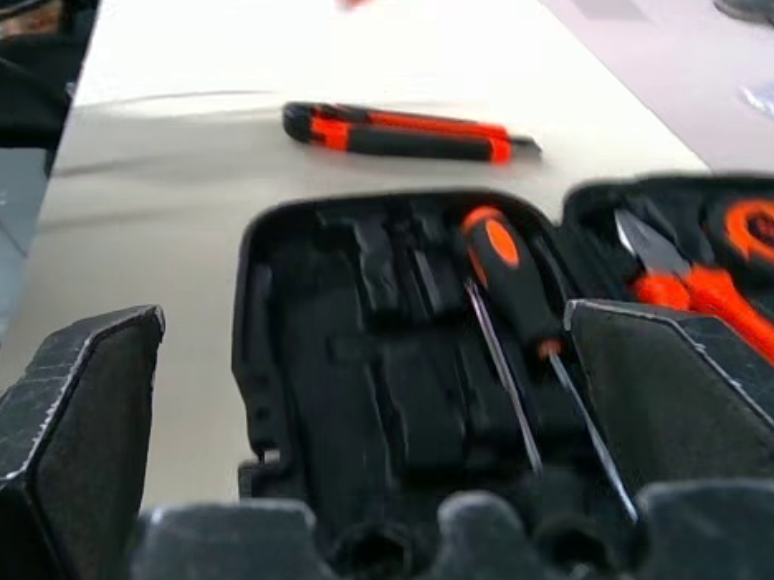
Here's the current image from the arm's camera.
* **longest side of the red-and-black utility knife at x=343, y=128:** 15.5cm
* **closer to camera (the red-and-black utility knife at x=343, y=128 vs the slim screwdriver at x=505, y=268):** The slim screwdriver
